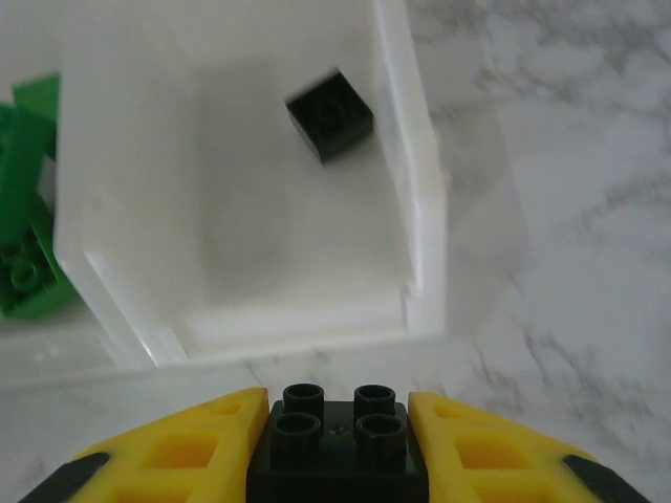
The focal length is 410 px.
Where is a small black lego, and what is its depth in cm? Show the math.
Location: (331, 117)
Endpoints: (311, 85), (351, 146)
Size in pixels = √((351 - 311)² + (146 - 85)²) = 73 px
Real size ≈ 3.5 cm
Depth = focal length · real size / size in pixels = 410 · 3.5 / 73 = 19.7 cm
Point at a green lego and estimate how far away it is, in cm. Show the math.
Location: (26, 133)
Endpoints: (27, 111), (27, 226)
Size in pixels = 226 - 111 = 115 px
Real size ≈ 5.4 cm
Depth = focal length · real size / size in pixels = 410 · 5.4 / 115 = 19.3 cm
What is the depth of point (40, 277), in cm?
19.8
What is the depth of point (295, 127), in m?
0.224
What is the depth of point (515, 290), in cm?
19.3
